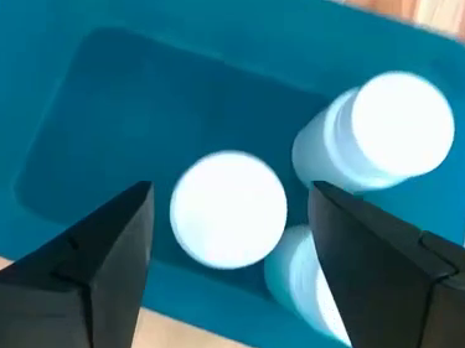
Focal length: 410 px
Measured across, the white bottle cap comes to 3.7cm.
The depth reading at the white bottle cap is 12.7cm.
